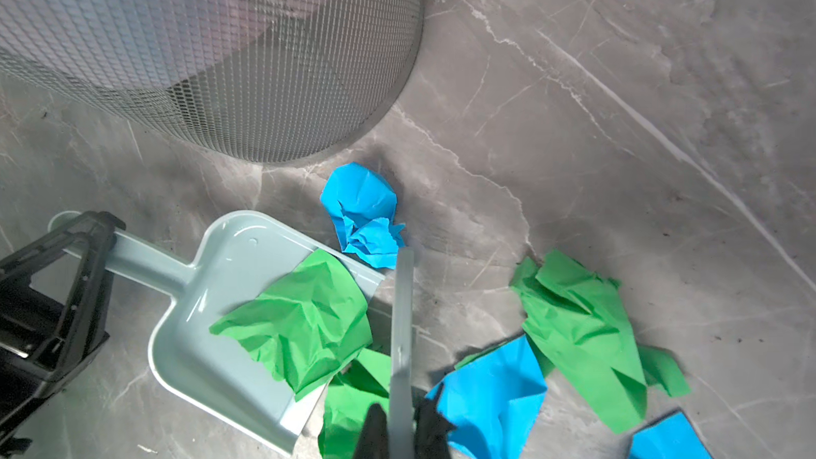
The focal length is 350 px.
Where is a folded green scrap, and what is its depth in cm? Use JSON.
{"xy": [582, 331], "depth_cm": 18.7}
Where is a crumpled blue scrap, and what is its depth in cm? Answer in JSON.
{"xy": [362, 212], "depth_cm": 23.1}
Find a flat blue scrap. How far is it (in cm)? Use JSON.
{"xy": [490, 401], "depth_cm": 21.3}
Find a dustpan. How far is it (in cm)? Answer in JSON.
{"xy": [206, 292], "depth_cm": 23.9}
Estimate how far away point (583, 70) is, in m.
0.234
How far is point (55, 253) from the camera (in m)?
0.191
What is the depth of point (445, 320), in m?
0.232
